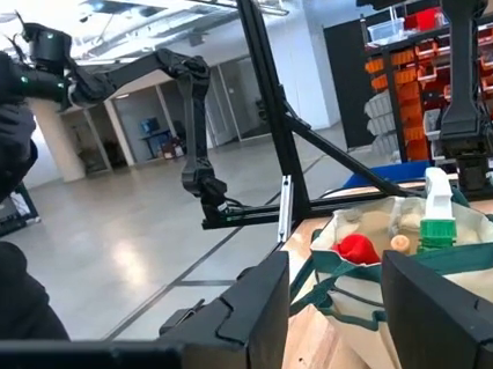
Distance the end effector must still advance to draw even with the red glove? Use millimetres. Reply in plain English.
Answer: That'd be 211 millimetres.
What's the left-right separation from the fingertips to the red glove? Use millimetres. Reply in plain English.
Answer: About 43 millimetres right, I think.
